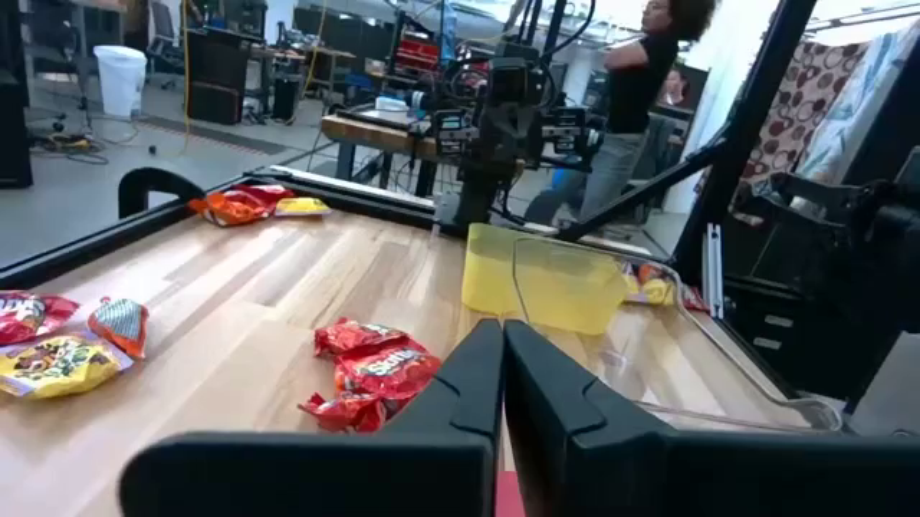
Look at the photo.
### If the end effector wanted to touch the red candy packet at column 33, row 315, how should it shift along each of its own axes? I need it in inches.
left 12.6, down 3.7, forward 7.9

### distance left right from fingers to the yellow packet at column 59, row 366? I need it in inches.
left 10.6

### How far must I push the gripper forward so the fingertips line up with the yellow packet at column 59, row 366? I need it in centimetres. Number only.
15.7

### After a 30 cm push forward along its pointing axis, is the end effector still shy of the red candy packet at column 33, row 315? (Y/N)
N

